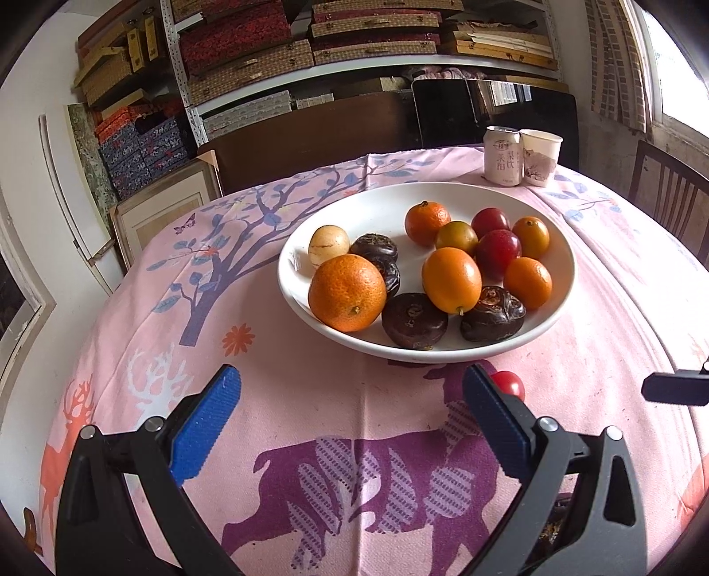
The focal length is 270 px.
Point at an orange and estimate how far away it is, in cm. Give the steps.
Position in the image: (348, 290)
Endpoints: (330, 327), (364, 259)
Apparent size = √((364 − 330)² + (327 − 259)²) = 76 px
Actual size ≈ 4.4 cm
Distance from the camera = focal length × actual size / apparent size = 270 × 4.4 / 76 = 15.6 cm
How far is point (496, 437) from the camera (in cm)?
7.5
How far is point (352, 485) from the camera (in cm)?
11.7
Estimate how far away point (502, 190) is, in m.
0.343
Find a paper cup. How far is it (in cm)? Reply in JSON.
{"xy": [543, 146], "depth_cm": 28.6}
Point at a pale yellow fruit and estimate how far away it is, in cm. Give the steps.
Position in the image: (328, 243)
Endpoints: (308, 252), (346, 234)
Apparent size = √((346 − 308)² + (252 − 234)²) = 42 px
Actual size ≈ 3.6 cm
Distance from the camera = focal length × actual size / apparent size = 270 × 3.6 / 42 = 23.1 cm
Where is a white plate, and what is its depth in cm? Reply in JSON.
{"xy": [377, 211], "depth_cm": 30.6}
